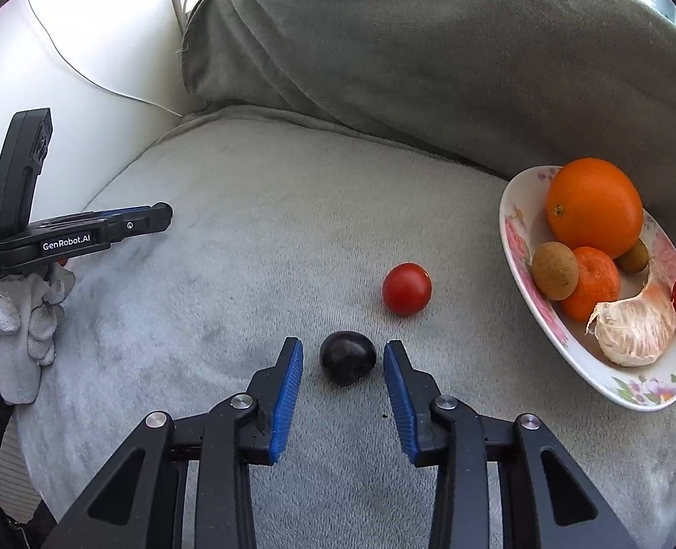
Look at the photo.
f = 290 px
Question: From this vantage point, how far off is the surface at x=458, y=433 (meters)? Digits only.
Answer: 0.064

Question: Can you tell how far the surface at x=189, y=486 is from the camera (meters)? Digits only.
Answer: 0.095

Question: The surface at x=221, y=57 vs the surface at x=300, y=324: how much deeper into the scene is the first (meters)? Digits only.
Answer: 0.122

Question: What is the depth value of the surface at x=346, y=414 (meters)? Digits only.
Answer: 0.116

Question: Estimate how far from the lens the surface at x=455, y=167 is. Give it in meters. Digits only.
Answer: 0.212

